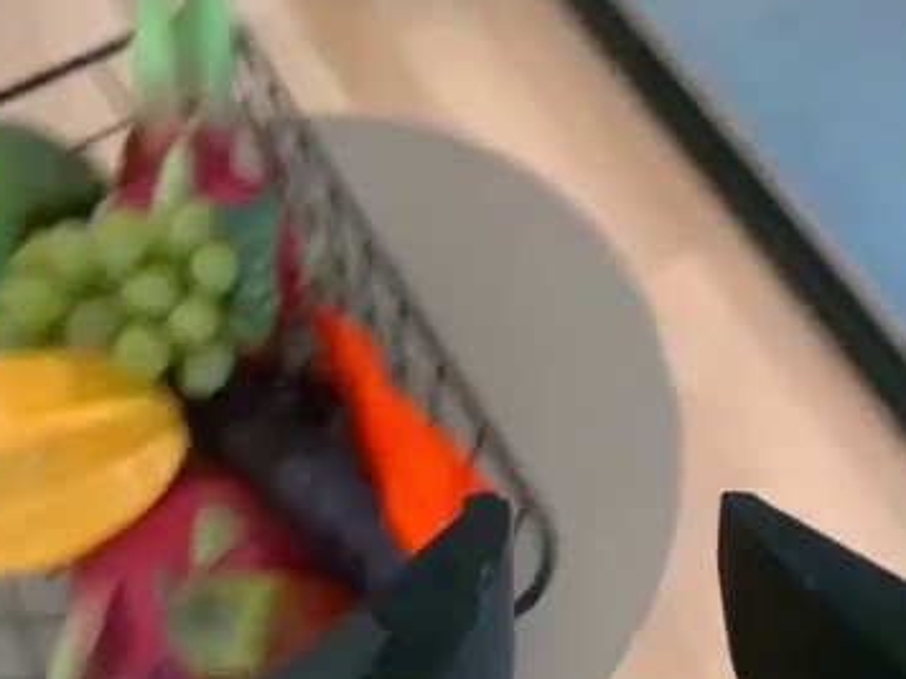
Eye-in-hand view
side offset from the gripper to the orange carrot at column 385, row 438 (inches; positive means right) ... -2.5
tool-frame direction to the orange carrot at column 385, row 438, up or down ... down
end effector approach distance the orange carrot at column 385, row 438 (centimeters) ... 18.1
